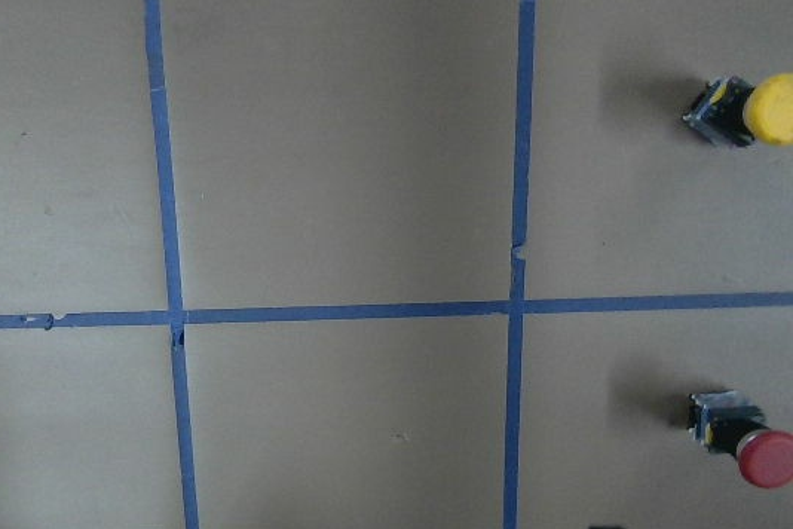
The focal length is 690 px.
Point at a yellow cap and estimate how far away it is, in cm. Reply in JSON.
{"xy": [768, 110], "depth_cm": 37.2}
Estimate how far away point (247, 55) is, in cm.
44.8
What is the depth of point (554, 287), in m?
0.478
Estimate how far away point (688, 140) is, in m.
0.452
